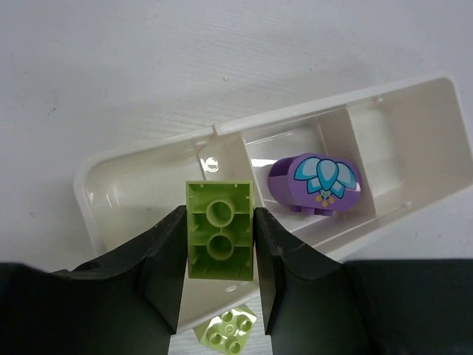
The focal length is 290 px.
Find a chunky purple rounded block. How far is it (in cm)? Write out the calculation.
Pixel: (314, 184)
Edges: (268, 176), (360, 191)
Size in the image = sqrt((360 - 268)^2 + (191 - 176)^2) = 93 px
True size: about 6.9 cm
Distance = focal length * true size / size in the image = 290 * 6.9 / 93 = 21.5 cm
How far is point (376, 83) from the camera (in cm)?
27.6
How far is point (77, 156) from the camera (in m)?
0.189
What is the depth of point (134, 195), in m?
0.198
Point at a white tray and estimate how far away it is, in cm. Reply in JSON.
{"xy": [400, 129], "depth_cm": 26.8}
